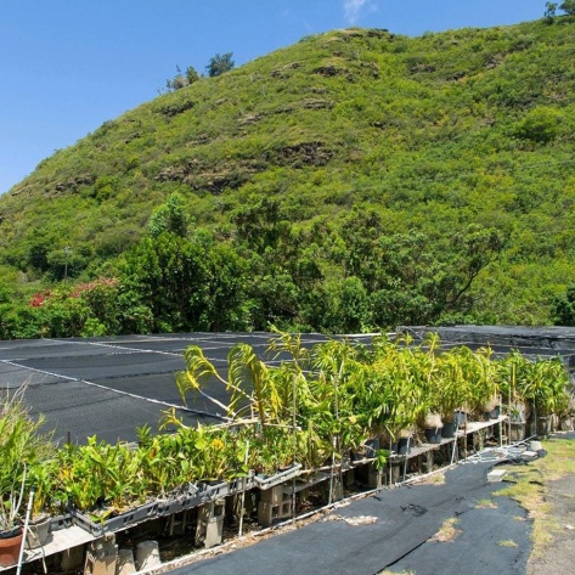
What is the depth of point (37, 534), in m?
2.834
